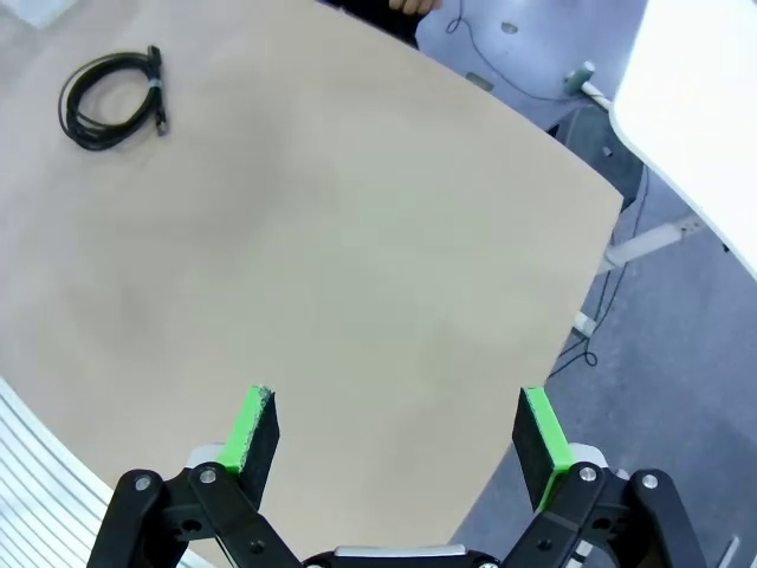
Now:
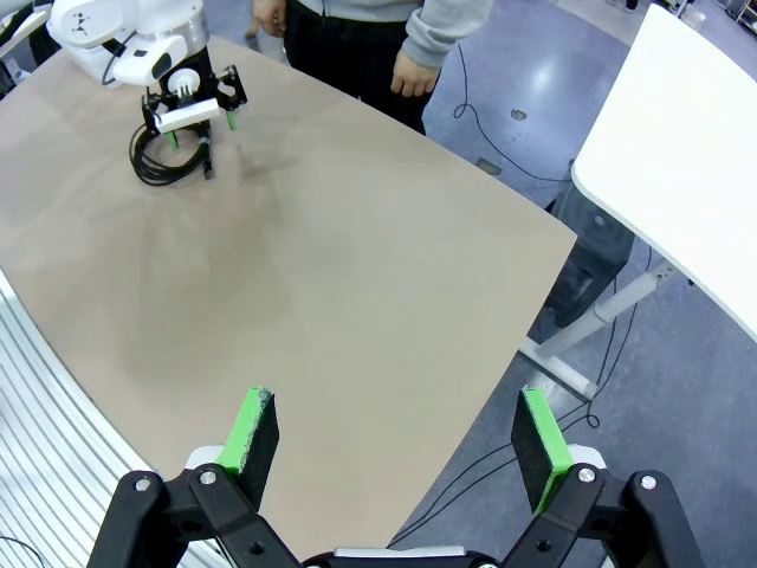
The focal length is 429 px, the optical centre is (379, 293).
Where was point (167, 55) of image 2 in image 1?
out of view
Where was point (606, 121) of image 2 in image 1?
[640, 55]
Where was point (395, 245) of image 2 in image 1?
[411, 213]
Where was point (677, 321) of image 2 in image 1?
[675, 255]
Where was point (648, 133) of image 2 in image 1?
[684, 72]
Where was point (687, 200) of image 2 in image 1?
[726, 155]
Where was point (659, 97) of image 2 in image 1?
[689, 32]
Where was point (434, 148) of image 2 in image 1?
[452, 80]
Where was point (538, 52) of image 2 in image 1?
out of view
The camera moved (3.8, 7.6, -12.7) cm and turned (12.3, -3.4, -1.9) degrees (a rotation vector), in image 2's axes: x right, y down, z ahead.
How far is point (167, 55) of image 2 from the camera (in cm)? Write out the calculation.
Same point in image 1: out of view, so can't triangulate
Estimated depth ≈ 38.6 cm
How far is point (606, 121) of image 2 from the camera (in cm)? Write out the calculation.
Same point in image 1: (640, 55)
Lens distortion: too large to triangulate
Estimated depth ≈ 71.7 cm
